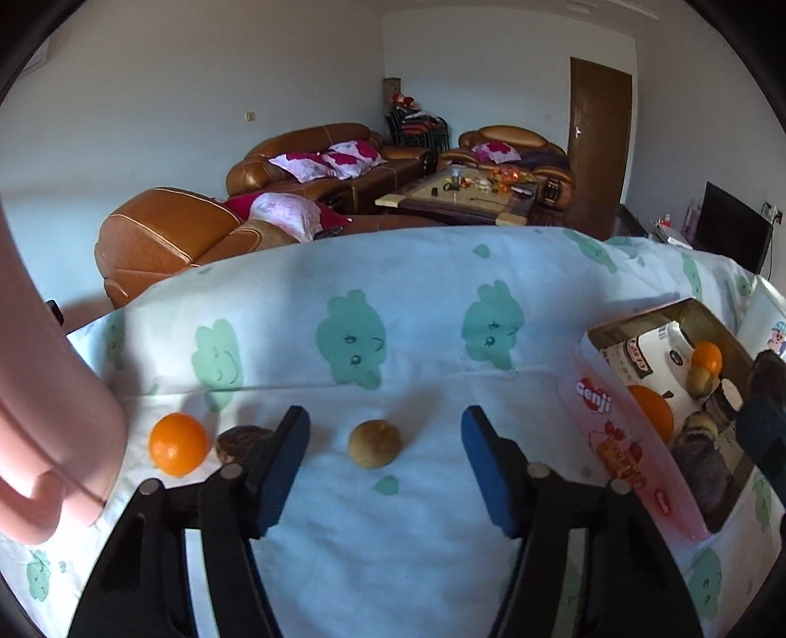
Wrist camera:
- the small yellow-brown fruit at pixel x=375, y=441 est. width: 2.7 cm
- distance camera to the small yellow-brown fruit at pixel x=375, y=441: 13.9 cm
